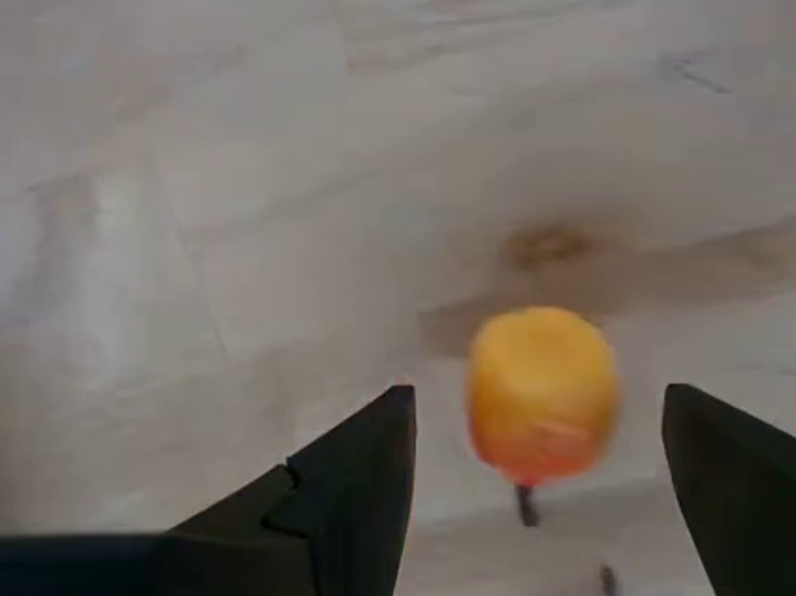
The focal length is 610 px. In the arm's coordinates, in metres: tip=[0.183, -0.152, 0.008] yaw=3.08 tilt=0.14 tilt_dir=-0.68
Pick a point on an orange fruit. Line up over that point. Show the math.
Orange fruit: pixel (542, 392)
Going straight down, the gripper lands at: (537, 405)
Offset right in the picture ≈ 0.002 m
Offset up in the picture ≈ 0.006 m
Picture right, in the arm's axes = (cos(yaw), sin(yaw)) = (cos(3.08), sin(3.08)) = (-0.998, 0.062)
Picture up, in the arm's axes = (-sin(yaw), cos(yaw)) = (-0.062, -0.998)
Move = offset right × picture right + offset up × picture up = 0.002 × (-0.998, 0.062) + 0.006 × (-0.062, -0.998) = (-0.002, -0.006) m
New position = tip + move = (0.183, -0.152) + (-0.002, -0.006) = (0.181, -0.158) m
Length of the move = √((-0.002)² + (-0.006)²) = 0.006 m
Lined up before the move (within 0.02 m)? 0.006 < 0.02, so yes
